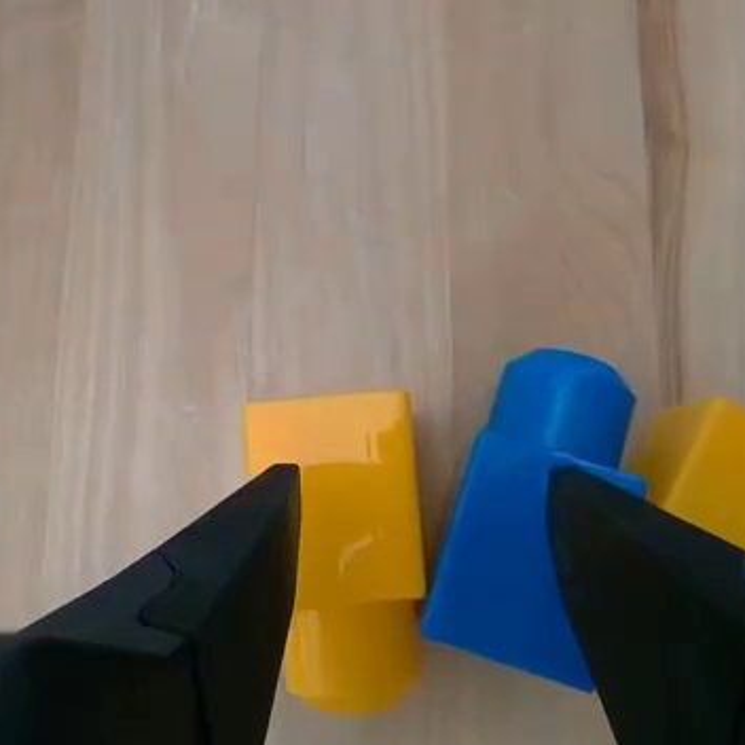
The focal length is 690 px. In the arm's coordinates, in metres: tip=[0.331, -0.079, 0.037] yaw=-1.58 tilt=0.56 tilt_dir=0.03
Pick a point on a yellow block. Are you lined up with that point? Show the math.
Yellow block: pixel (343, 532)
Going straight down, the gripper lands at: (418, 509)
Error right in the image ≈ -0.013 m
Error up in the image ≈ -0.004 m
Image right, in the arm's axes = (cos(yaw), sin(yaw)) = (cos(-1.58), sin(-1.58)) = (-0.009, -1.000)
Image up, in the arm's axes = (-sin(yaw), cos(yaw)) = (1.000, -0.009)
Move = error right × image right + error up × image up = -0.013 × (-0.009, -1.000) + (-0.004) × (1.000, -0.009) = (-0.004, 0.013) m
Goal = tip + move = (0.331, -0.079) + (-0.004, 0.013) = (0.327, -0.066) m
Distance to move = √((-0.004)² + 0.013²) = 0.014 m
Lined up (within 0.02 m)? 0.014 < 0.02, so yes
